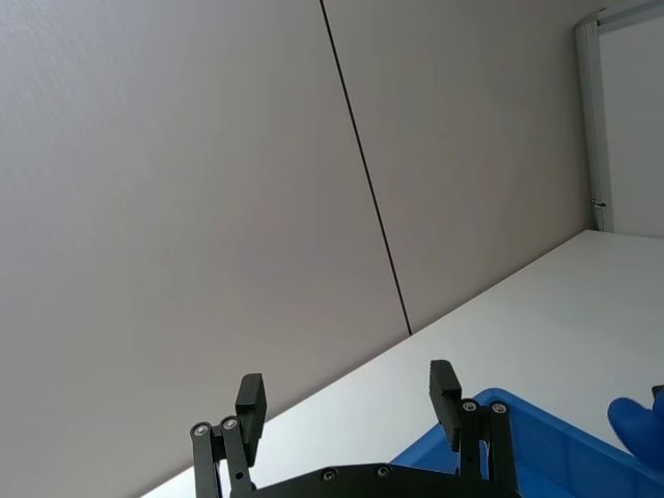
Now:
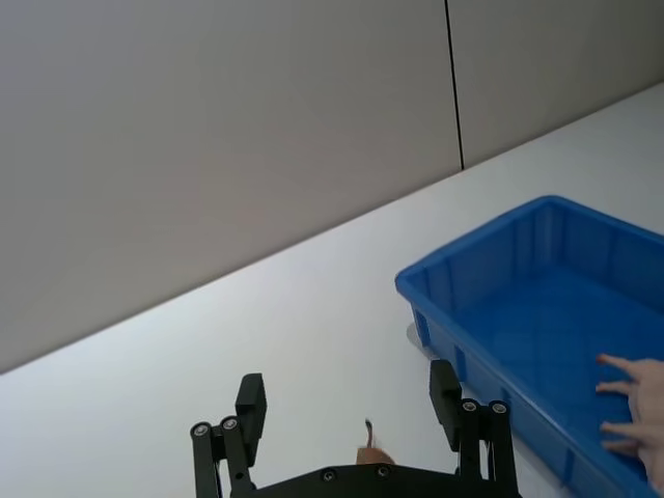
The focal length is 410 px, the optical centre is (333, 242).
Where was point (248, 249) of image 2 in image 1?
[185, 453]
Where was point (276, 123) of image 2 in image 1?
[213, 316]
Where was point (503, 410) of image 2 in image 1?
on the gripper
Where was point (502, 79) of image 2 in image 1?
[435, 247]
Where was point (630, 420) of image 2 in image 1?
out of view
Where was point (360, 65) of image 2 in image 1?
[296, 252]
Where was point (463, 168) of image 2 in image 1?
[410, 332]
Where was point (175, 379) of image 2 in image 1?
out of view
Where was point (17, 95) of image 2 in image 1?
out of view
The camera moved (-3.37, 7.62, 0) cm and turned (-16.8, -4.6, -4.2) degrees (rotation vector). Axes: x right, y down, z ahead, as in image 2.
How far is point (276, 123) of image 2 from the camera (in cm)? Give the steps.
Match in image 1: (213, 316)
Lens distortion: small
With the camera's turn undone = (213, 316) rotated by (16.8, 4.6, 4.2) degrees = (248, 187)
Shift in y = 187 - 123 = 64 px
Pixels from centre = 187 - 242 = -55 px
Depth = (focal length * move down - pixels from centre * move ahead) / shift = (410 * 7.62 - (-55) * 0) / 64 = (3124.2 - 0) / 64 = 3124.2 / 64 = 48.8 cm
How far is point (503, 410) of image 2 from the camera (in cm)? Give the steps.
Match in image 1: it moves with the camera, so can't triangulate
Estimated depth: about 15.2 cm
